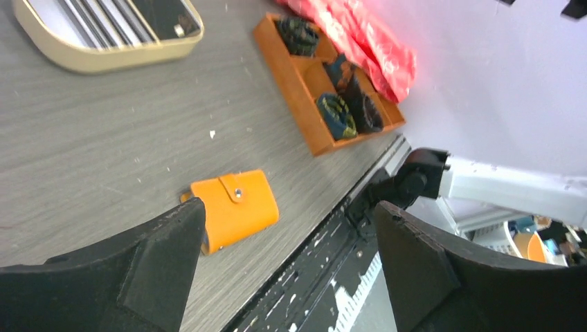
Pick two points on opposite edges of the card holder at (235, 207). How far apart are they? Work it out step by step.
True span ~ 7.7 cm
Edge pixels: (218, 177), (244, 238)
Span in pixels = sqrt((244 - 218)**2 + (238 - 177)**2) = 66 px
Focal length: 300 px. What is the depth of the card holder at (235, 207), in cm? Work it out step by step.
Depth = focal length * true span / span in pixels = 300 * 7.7 / 66 = 35.0 cm
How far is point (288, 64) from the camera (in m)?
0.505
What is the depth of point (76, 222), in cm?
25.9
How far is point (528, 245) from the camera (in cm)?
76.3
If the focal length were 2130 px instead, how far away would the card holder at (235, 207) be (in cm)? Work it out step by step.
Depth = focal length * true span / span in pixels = 2130 * 7.7 / 66 = 248.5 cm
